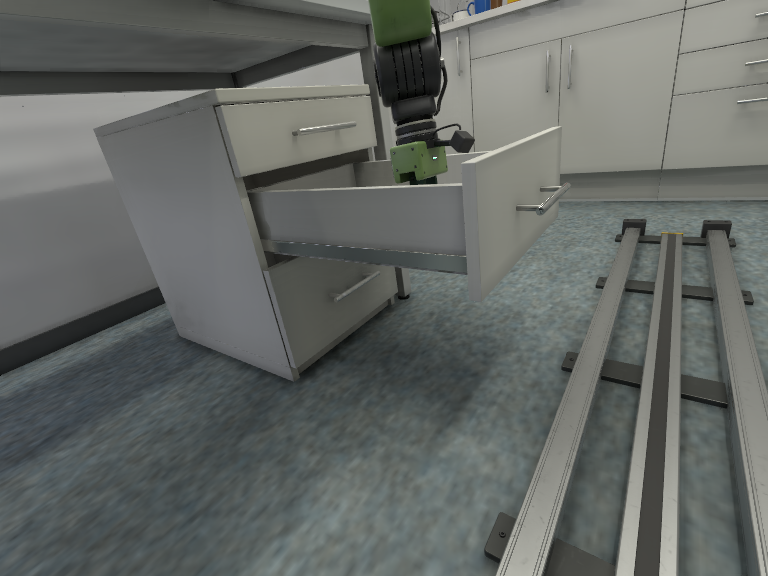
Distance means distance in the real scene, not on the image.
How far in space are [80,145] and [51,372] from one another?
0.701 metres

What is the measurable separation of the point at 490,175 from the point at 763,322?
80.7 cm

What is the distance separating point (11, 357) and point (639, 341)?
168.8 cm

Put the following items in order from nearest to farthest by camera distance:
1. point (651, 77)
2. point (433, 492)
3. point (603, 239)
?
point (433, 492)
point (603, 239)
point (651, 77)

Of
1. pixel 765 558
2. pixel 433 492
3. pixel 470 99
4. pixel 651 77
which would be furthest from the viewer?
pixel 470 99

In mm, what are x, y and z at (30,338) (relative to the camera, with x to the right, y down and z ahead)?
(-1076, 154, 1144)

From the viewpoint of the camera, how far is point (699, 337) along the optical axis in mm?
799

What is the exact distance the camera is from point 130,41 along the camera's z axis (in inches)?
28.96

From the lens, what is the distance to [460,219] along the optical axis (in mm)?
491

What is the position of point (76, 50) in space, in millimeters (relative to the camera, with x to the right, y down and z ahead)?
(-604, -466, 738)

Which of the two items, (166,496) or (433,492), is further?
(166,496)

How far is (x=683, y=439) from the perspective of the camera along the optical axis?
1.906 ft

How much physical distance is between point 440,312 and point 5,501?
3.183 ft

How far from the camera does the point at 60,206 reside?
45.98 inches

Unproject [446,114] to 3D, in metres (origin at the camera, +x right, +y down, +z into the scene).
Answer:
(0.345, -0.959, 2.078)

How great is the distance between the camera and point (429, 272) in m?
1.348

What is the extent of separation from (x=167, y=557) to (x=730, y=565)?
707 mm

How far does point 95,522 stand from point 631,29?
2224 mm

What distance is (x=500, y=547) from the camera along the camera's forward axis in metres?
0.466

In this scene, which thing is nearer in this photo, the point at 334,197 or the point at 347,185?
the point at 334,197

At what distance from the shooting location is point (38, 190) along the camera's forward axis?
112.2 centimetres

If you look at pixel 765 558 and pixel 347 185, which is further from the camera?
pixel 347 185

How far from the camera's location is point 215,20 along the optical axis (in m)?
0.603
